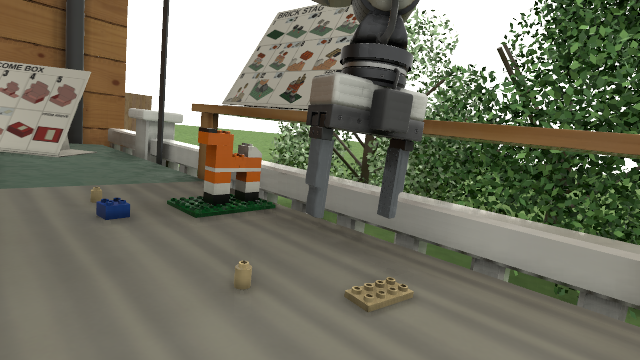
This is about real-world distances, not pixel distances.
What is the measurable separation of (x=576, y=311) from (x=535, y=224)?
0.15m

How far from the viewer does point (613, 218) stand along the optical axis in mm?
2991

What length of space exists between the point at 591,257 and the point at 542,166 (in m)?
3.12

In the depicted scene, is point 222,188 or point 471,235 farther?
point 222,188

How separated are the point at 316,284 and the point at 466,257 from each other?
16.251 ft

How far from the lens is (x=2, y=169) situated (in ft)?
2.51

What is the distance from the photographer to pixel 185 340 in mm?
238

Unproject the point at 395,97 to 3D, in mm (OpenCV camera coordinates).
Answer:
(66, -72, 301)

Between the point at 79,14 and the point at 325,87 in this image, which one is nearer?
the point at 325,87

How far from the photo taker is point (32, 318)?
24.3cm

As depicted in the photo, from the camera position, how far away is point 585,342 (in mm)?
295

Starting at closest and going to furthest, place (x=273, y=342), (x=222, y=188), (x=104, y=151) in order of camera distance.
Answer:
(x=273, y=342)
(x=222, y=188)
(x=104, y=151)

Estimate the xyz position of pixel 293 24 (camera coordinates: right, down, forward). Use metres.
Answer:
(-0.065, -0.381, 0.849)

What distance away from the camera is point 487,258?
0.48m

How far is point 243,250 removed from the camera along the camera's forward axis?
416 mm

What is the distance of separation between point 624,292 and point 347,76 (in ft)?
1.27

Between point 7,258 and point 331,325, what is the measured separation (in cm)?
31.1

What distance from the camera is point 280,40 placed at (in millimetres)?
846

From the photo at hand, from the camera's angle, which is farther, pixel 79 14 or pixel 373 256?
pixel 79 14

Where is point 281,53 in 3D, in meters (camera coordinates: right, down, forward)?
(-0.090, -0.297, 0.813)

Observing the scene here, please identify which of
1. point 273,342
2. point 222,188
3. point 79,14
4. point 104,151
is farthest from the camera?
point 79,14

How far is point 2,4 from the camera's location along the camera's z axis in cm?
122.4

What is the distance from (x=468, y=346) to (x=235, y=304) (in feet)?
0.62
